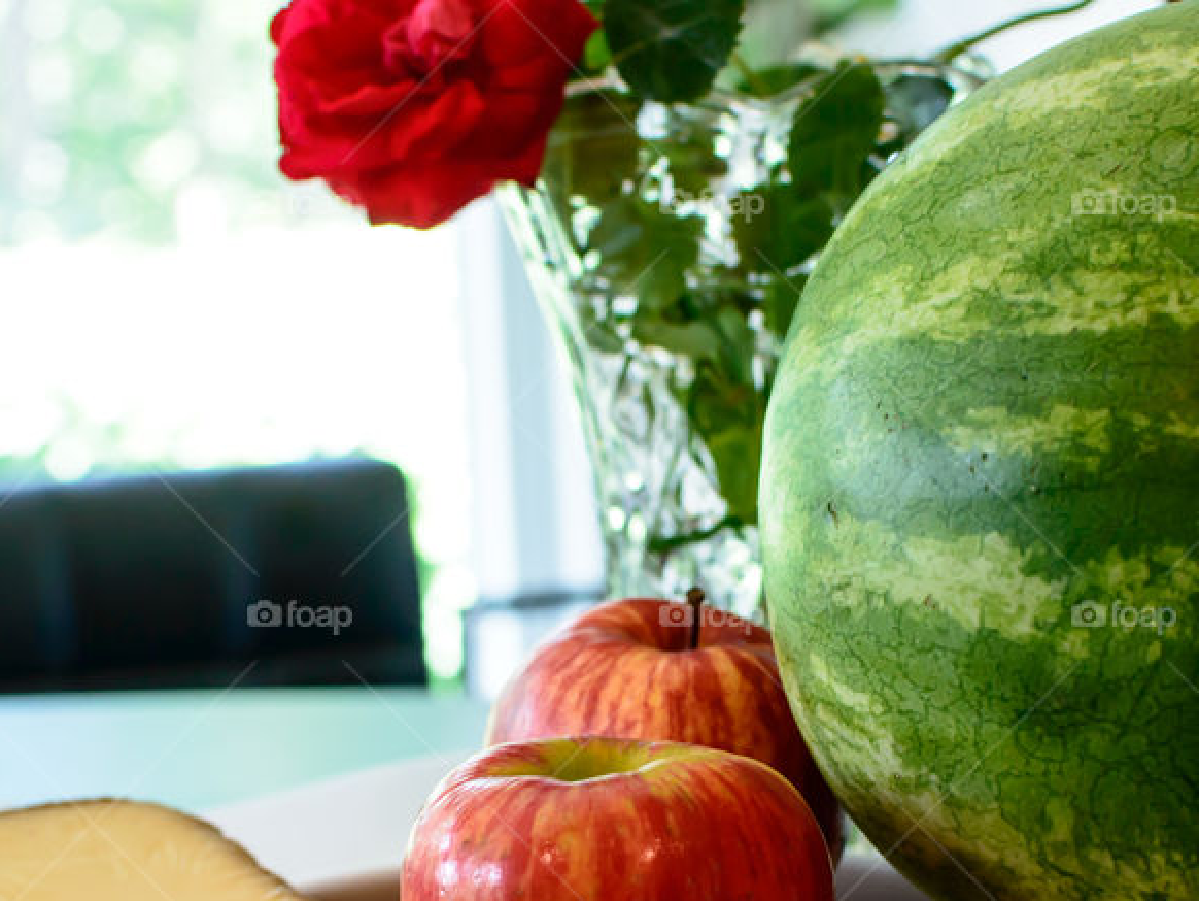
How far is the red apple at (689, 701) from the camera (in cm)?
69.0
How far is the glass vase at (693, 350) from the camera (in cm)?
75.0
